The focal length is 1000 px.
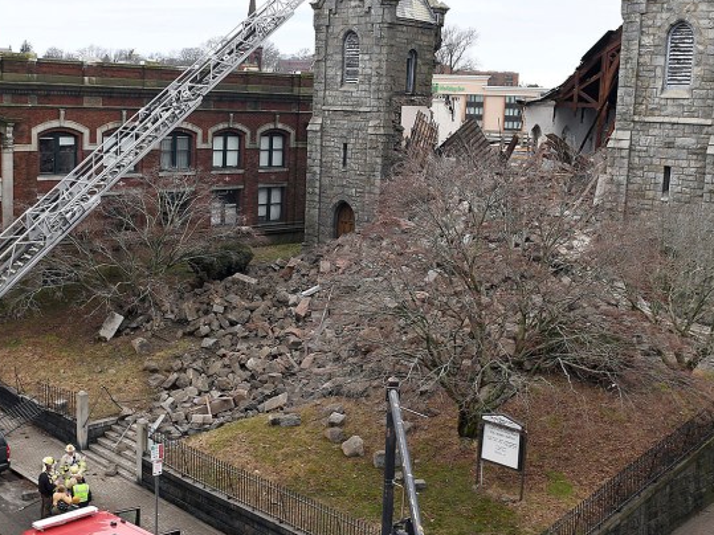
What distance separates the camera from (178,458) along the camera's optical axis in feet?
83.4

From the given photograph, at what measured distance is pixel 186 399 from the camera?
30.3 meters

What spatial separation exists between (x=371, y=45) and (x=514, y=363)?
22.3m

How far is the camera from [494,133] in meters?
51.0

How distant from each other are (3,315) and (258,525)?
68.9 feet

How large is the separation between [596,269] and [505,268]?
7.27 ft

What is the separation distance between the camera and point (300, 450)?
84.7 ft

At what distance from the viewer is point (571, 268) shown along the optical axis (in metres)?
24.0

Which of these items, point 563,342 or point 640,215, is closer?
point 563,342

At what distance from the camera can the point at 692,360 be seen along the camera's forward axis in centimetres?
2630

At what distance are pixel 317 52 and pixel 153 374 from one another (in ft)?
61.7

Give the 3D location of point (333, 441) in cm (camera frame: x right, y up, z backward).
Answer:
(-63, -456, -2613)

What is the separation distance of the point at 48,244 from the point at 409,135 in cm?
1679

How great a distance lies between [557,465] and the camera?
80.2ft

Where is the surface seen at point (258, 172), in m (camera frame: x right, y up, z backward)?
(-4.83, 4.65, -48.93)

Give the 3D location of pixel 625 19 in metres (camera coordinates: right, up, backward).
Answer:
(9.50, 8.80, -36.14)

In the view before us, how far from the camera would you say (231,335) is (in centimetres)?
3475

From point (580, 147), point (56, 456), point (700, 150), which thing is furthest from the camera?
point (580, 147)

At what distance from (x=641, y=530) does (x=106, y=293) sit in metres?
21.3

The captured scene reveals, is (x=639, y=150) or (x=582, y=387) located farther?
(x=639, y=150)

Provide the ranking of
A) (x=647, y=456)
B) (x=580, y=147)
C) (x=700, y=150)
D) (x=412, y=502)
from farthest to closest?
(x=580, y=147), (x=700, y=150), (x=647, y=456), (x=412, y=502)

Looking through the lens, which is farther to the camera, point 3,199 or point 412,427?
point 3,199

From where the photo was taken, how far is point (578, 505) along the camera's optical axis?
22.3 meters
